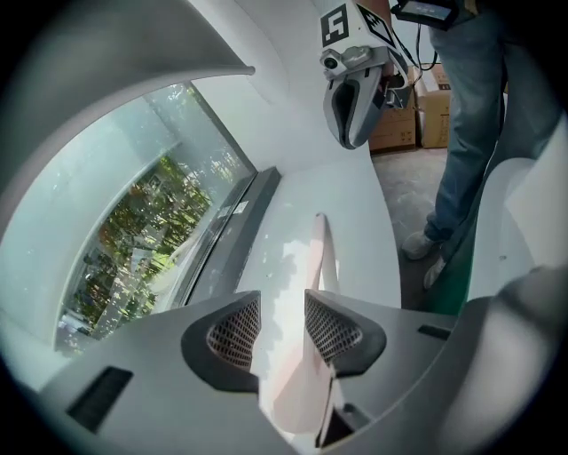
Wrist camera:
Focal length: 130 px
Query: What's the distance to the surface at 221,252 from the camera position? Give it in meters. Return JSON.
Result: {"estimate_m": 0.288}
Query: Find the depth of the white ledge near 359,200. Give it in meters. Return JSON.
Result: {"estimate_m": 0.245}
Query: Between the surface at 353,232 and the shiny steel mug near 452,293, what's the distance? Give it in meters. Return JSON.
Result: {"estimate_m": null}
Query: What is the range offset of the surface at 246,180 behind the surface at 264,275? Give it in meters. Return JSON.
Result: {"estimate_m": 0.229}
